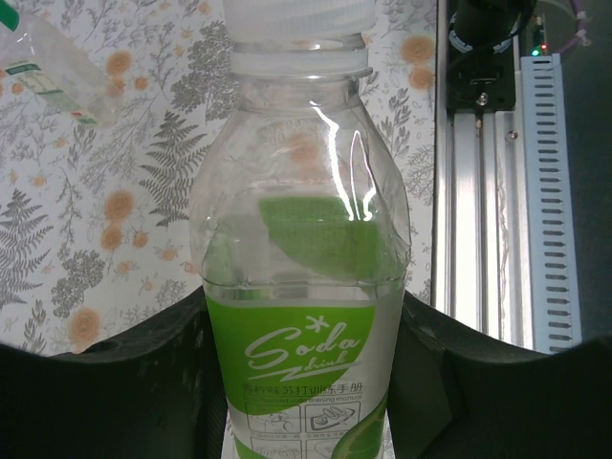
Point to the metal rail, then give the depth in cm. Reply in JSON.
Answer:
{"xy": [488, 191], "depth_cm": 38.8}

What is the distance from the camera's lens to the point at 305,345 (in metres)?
0.090

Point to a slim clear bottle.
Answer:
(306, 240)

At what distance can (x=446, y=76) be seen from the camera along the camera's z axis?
1.398 feet

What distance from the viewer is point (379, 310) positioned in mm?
88

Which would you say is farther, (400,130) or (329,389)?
(400,130)

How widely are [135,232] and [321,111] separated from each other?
42.1 centimetres

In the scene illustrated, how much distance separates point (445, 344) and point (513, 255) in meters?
0.342

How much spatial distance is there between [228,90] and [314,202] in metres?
0.445

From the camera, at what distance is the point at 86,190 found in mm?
476

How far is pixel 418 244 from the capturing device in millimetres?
386

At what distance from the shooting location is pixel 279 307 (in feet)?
0.280

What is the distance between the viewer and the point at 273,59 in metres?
0.074

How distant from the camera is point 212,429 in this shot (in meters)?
0.102

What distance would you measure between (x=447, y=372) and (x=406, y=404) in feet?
0.101

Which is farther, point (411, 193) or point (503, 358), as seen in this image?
point (411, 193)

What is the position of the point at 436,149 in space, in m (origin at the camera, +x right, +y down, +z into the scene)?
(0.148, -0.089, 0.413)

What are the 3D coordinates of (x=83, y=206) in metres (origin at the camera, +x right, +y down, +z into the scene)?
(-0.277, -0.031, 0.470)

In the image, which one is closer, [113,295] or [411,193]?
[411,193]
